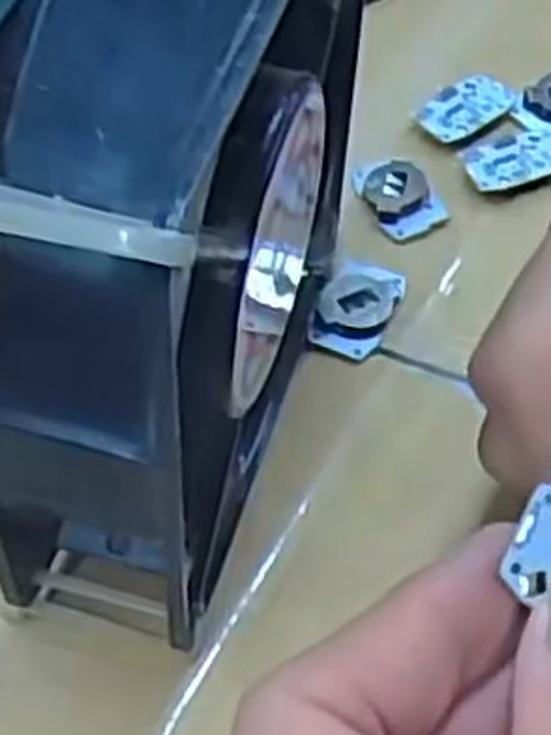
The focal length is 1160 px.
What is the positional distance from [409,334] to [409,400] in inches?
0.80

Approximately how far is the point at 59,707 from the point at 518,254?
0.16 m

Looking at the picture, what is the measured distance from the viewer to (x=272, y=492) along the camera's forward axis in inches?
10.21

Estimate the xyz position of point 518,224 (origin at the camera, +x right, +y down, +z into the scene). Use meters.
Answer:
(0.065, -0.038, 0.308)

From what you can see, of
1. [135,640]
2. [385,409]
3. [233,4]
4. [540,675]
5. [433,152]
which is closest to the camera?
[540,675]

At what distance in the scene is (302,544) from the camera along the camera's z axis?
251mm

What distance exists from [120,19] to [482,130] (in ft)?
0.58

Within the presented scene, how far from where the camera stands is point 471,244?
0.30 metres

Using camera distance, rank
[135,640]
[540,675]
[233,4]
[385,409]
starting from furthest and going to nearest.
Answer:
[385,409] → [135,640] → [233,4] → [540,675]

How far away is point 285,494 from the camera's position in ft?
0.85

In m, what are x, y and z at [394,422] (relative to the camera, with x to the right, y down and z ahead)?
(0.028, 0.013, 0.270)

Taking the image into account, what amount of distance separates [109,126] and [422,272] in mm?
146

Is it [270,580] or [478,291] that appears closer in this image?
[270,580]

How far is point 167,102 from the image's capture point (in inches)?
6.51

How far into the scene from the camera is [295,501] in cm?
25.7

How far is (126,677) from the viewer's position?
232mm

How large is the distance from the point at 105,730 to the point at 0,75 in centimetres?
12.8

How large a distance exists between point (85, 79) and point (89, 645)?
118 mm

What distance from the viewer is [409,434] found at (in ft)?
0.88

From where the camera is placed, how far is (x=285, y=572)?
0.806 ft

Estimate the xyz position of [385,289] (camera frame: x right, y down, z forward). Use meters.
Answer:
(0.027, -0.019, 0.289)

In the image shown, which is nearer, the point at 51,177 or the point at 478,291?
the point at 51,177

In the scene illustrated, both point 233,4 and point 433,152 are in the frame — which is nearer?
point 233,4
